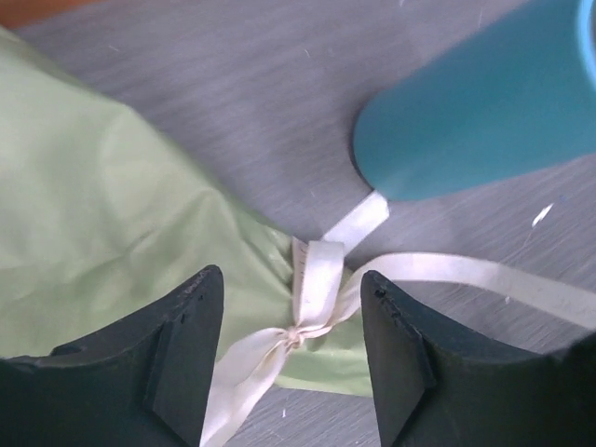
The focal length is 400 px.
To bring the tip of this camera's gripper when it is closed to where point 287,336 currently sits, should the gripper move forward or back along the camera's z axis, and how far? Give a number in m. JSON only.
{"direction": "forward", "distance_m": 0.096}

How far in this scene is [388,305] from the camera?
0.326ft

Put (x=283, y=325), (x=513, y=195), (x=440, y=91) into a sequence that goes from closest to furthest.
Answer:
(x=440, y=91) < (x=283, y=325) < (x=513, y=195)

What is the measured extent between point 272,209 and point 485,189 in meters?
0.20

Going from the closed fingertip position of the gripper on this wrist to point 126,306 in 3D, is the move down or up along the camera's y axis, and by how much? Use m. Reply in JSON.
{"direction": "down", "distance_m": 0.031}

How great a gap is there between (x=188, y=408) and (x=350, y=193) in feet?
0.89

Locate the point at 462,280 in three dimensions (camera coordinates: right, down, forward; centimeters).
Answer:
(15.2, 5.3, 37.2)

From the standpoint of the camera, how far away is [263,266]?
0.848ft

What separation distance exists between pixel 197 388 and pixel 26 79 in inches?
7.69

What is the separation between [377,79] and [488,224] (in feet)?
0.56

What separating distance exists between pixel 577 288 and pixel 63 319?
0.45 metres

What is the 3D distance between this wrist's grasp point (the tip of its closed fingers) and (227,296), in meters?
0.12

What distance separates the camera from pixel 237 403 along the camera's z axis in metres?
0.21

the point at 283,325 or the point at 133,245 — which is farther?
the point at 283,325

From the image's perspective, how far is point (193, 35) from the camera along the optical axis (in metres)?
0.32

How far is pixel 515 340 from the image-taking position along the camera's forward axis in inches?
15.13

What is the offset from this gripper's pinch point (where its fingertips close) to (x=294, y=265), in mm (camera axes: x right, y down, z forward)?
(1, 10, 123)

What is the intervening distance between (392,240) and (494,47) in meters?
0.20

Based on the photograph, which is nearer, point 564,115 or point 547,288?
point 564,115

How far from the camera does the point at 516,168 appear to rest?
0.701 ft

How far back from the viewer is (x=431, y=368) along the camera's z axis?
0.224 ft

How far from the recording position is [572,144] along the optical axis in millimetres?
174

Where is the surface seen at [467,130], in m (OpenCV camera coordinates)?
(0.088, -0.048, 0.209)

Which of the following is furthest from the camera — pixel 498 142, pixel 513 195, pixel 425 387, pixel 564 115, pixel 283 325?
pixel 513 195

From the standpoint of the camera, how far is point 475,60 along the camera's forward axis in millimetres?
195

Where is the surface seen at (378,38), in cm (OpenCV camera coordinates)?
(7.1, -16.3, 35.5)

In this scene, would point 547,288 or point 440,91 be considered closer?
point 440,91
